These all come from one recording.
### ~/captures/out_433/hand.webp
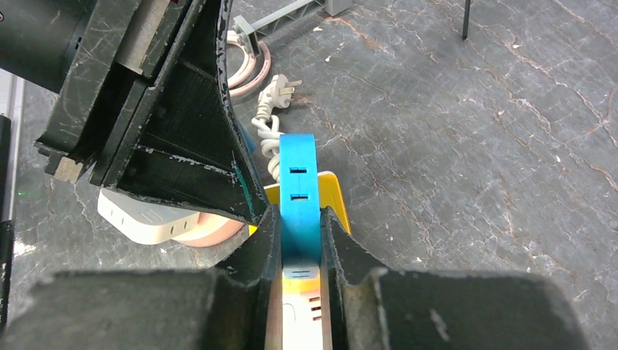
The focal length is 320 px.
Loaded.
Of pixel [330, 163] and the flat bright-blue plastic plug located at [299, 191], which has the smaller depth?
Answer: flat bright-blue plastic plug located at [299, 191]
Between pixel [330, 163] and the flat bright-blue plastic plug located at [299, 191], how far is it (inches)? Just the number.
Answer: 6.6
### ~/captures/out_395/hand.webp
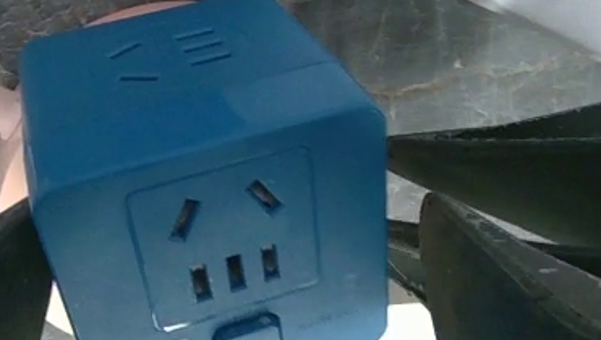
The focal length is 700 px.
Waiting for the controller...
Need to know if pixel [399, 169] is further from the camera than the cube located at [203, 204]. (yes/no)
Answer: Yes
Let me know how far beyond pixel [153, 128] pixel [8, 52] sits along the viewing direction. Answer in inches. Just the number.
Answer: 2.3
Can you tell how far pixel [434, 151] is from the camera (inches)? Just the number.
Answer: 7.7
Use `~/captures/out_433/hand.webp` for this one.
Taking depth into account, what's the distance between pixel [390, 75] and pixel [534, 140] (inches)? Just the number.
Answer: 5.6
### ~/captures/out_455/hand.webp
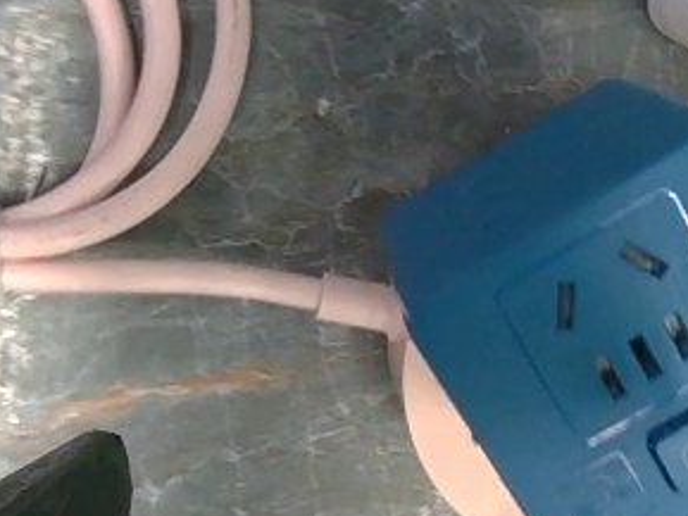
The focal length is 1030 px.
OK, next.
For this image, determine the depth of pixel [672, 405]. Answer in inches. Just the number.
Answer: 6.5
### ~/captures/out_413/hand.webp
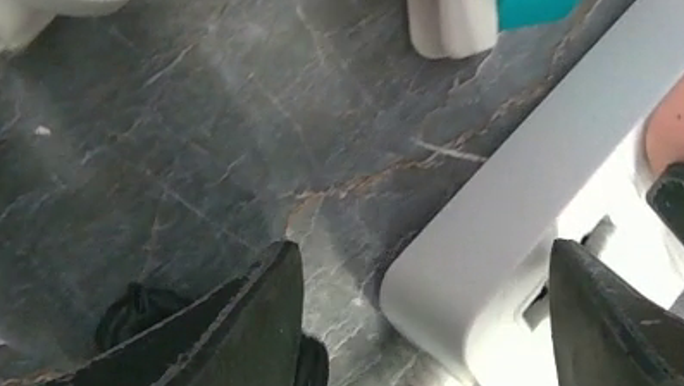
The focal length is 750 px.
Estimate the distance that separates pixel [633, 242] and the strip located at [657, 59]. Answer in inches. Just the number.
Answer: 1.7
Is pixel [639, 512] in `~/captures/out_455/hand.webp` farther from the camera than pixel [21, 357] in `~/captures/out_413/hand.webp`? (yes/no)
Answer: Yes
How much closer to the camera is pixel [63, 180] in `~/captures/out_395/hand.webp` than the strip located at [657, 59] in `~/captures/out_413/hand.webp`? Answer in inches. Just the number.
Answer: 2.3
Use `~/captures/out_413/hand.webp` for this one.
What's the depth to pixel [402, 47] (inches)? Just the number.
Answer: 6.3
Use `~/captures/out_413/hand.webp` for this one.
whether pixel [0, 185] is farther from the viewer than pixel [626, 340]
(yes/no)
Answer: Yes
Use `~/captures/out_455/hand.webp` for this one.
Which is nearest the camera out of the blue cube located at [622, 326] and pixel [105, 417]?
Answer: blue cube located at [622, 326]
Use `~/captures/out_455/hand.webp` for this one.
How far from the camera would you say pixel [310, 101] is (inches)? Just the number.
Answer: 9.2
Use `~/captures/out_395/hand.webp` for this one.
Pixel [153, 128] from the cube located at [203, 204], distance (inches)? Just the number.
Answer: 0.6
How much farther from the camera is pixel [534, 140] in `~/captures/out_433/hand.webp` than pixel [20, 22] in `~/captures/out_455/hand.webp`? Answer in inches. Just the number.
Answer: 1.9
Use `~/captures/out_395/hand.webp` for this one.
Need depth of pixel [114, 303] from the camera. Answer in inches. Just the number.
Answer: 4.7
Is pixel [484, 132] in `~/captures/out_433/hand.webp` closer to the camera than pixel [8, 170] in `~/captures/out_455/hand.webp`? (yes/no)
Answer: No
